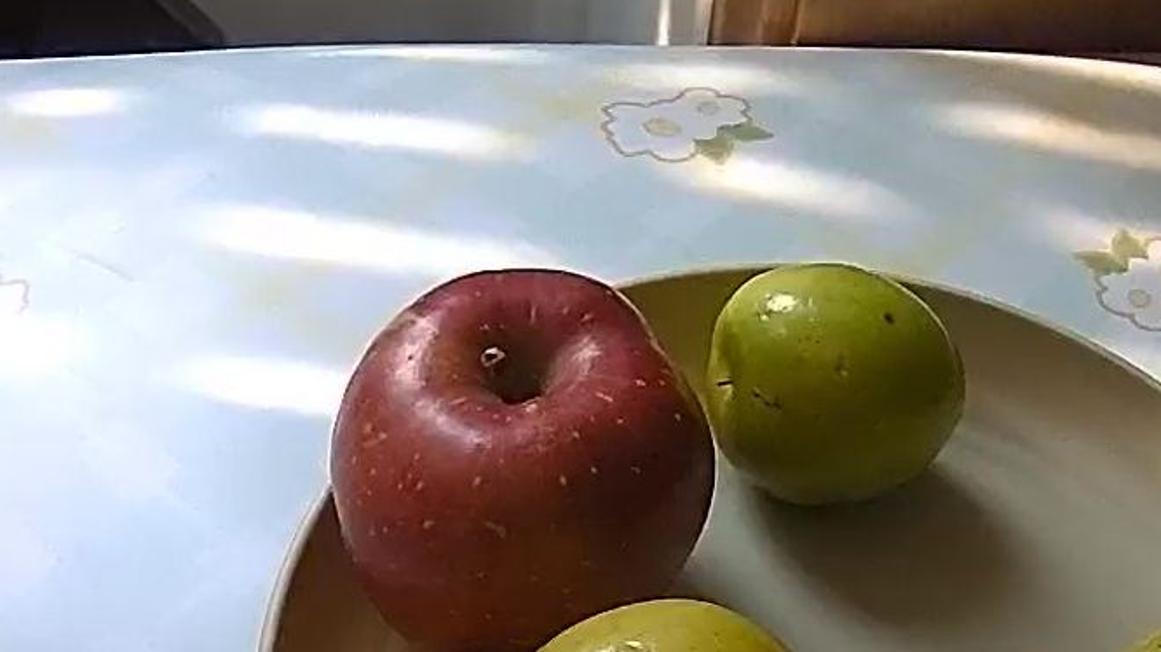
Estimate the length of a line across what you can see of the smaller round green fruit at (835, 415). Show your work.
Physical size ≈ 4.5 cm
Endpoints: (835, 264), (835, 504)
Size in pixels = 504 − 264 = 240 px
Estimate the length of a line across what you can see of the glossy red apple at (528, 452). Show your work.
Physical size ≈ 5.7 cm
Endpoints: (346, 550), (676, 373)
Size in pixels = √((676 − 346)² + (550 − 373)²) = 374 px
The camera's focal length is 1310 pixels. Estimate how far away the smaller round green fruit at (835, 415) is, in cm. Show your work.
Depth = focal length × physical size ÷ size in pixels = 1310 × 4.5 ÷ 240 = 24.6 cm
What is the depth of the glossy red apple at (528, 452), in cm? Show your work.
Depth = focal length × physical size ÷ size in pixels = 1310 × 5.7 ÷ 374 = 20.0 cm
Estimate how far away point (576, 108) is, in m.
0.36
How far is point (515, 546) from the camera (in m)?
0.19
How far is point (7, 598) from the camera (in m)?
0.23
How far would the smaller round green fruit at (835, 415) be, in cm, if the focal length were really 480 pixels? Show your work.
Depth = focal length × physical size ÷ size in pixels = 480 × 4.5 ÷ 240 = 9.0 cm
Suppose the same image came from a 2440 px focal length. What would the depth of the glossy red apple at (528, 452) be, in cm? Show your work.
Depth = focal length × physical size ÷ size in pixels = 2440 × 5.7 ÷ 374 = 37.2 cm
